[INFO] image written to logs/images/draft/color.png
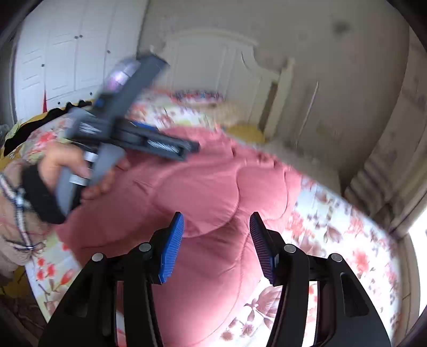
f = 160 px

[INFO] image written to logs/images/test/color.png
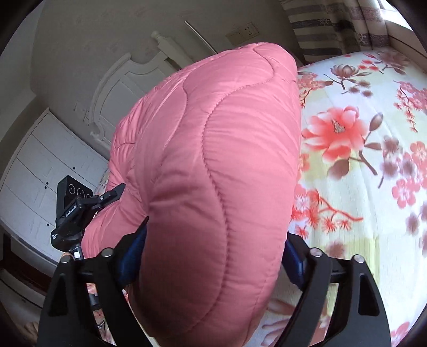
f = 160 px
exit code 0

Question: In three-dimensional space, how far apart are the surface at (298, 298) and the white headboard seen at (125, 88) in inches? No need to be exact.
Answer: 58

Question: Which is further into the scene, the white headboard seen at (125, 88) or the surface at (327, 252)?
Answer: white headboard seen at (125, 88)

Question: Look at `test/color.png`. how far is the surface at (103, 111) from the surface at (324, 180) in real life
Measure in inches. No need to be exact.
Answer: 70

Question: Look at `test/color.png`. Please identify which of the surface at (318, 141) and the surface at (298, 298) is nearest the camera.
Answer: surface at (298, 298)

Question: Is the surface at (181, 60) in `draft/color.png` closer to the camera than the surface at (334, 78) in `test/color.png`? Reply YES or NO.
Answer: NO

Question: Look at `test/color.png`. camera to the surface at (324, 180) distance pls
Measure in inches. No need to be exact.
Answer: 4

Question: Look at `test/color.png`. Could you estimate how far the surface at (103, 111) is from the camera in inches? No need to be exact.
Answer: 50

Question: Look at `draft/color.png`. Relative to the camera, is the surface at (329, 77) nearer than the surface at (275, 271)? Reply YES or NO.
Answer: NO

